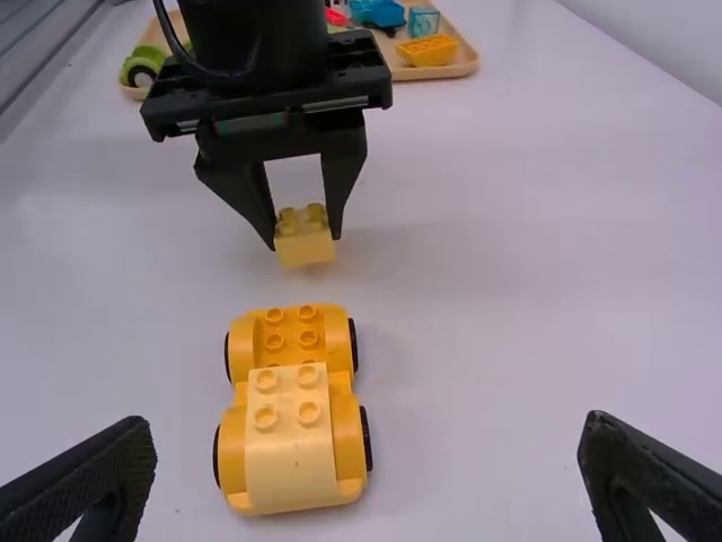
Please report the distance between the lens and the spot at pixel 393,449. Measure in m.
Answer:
0.196m, roughly.
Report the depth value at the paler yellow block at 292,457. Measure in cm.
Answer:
16.0cm or so.
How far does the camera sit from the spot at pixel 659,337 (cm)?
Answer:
Depth: 23.7cm.
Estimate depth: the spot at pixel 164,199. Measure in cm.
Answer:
Looks like 32.7cm.
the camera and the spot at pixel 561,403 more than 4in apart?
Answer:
yes
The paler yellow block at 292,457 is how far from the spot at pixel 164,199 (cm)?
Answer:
They're about 24.0cm apart.
